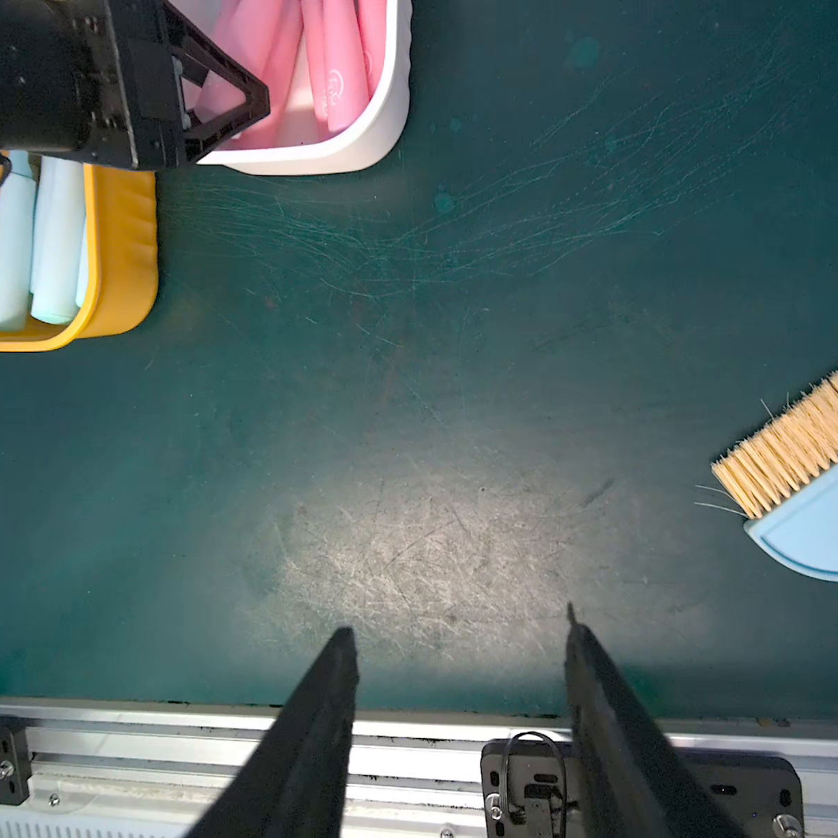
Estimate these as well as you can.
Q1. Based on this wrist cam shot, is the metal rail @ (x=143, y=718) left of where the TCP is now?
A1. yes

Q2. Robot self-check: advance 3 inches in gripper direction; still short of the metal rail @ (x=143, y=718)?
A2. yes

